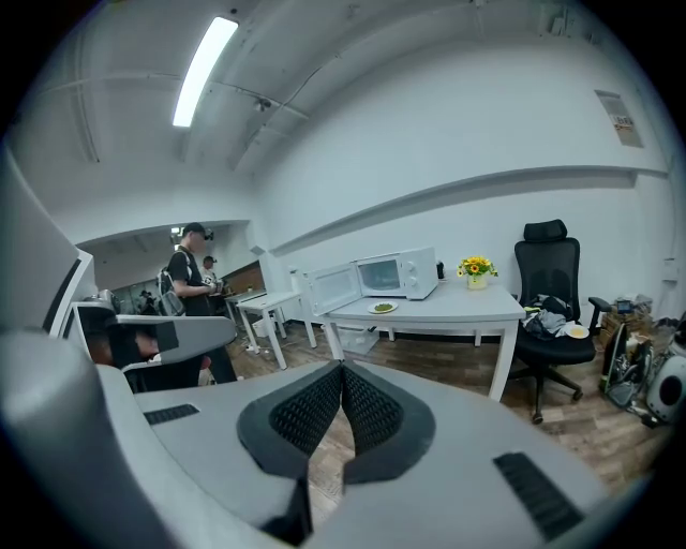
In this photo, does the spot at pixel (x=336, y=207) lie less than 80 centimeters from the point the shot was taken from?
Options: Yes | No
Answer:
No
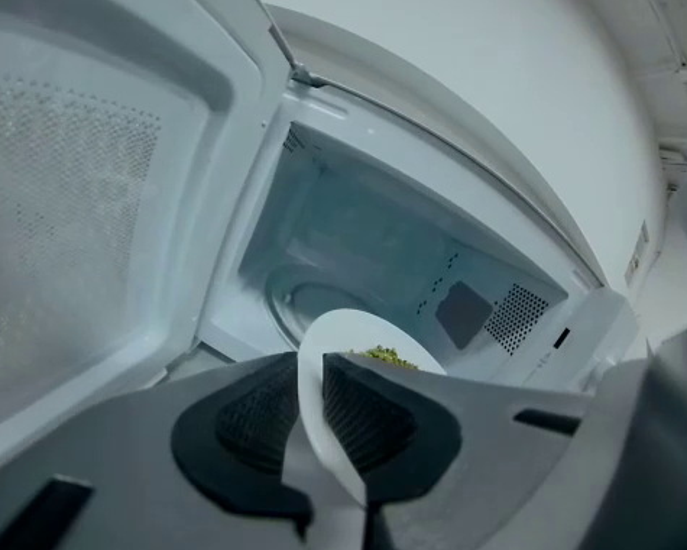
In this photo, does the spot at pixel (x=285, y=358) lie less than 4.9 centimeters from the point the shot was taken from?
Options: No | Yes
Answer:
No
